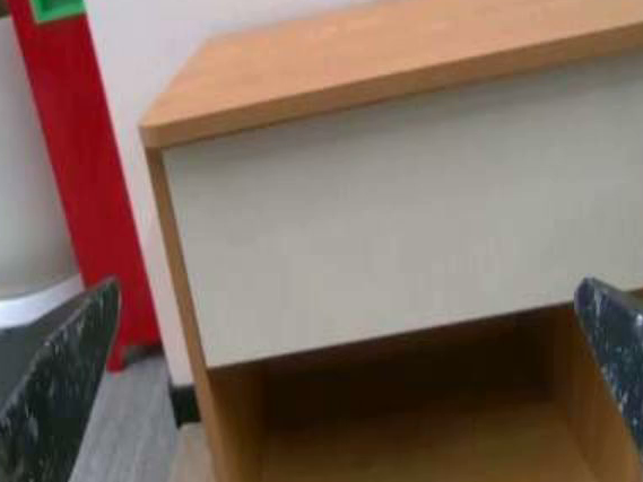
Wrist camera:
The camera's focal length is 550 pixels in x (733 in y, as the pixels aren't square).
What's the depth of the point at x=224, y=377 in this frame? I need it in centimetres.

Close to 52 centimetres.

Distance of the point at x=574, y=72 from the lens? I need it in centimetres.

The point at x=574, y=72 sits about 38 centimetres away.

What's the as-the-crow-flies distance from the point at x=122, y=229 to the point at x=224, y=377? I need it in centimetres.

Roughly 47 centimetres.

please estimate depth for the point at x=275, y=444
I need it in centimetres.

Roughly 69 centimetres from the viewpoint.

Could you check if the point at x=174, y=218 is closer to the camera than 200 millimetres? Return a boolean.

false

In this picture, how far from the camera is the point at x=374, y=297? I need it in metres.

Looks like 0.43 metres.

